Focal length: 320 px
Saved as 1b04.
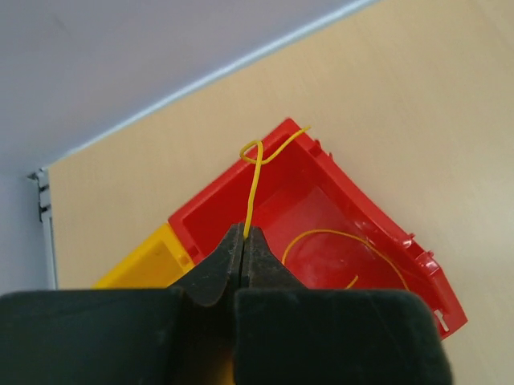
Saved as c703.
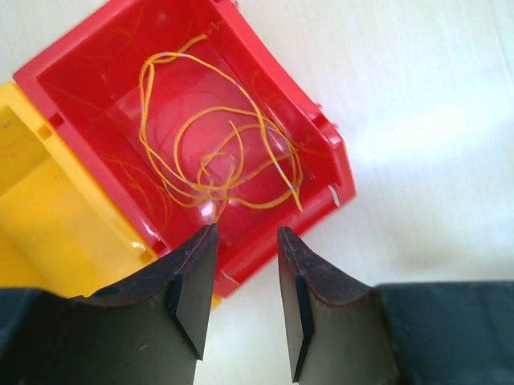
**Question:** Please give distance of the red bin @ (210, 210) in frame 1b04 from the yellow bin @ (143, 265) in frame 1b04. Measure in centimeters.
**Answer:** About 6.8 cm apart.

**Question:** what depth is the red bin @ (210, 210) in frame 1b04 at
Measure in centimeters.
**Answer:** It's 24.1 cm away.

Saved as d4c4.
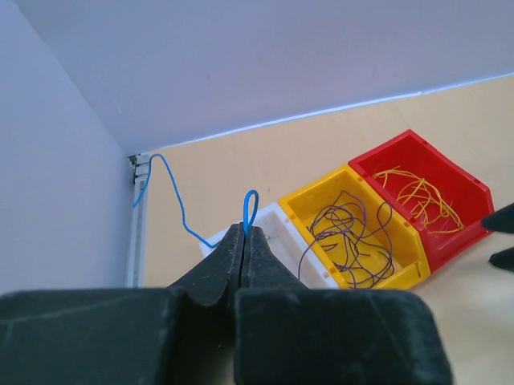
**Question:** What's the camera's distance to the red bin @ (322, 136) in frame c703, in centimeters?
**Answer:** It's roughly 18.0 cm from the lens.

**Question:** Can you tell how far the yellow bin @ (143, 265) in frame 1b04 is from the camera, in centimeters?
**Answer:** I'd say 24.5 cm.

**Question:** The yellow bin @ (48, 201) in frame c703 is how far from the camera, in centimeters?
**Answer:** 24.5 cm, roughly.

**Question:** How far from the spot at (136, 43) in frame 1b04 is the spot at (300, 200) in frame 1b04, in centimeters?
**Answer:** That's roughly 21.4 cm.

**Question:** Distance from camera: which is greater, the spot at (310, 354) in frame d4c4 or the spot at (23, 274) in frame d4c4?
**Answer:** The spot at (23, 274) in frame d4c4 is further away.

